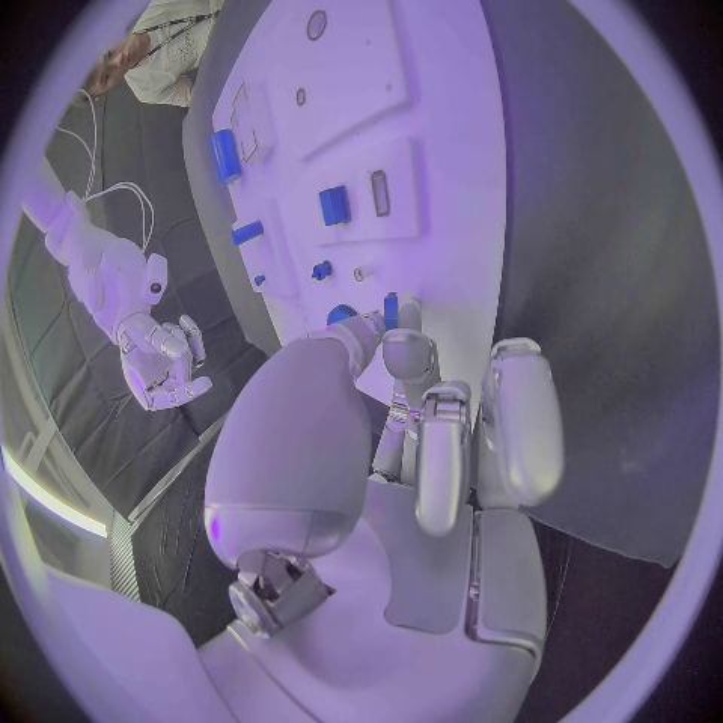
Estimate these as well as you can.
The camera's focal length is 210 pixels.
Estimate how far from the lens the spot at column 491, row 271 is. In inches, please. 4.1
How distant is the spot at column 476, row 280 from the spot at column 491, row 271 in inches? 0.4
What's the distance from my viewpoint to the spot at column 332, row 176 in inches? 5.2
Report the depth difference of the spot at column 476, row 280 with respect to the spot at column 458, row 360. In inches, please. -1.5
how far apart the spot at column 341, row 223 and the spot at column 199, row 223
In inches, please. 43.4
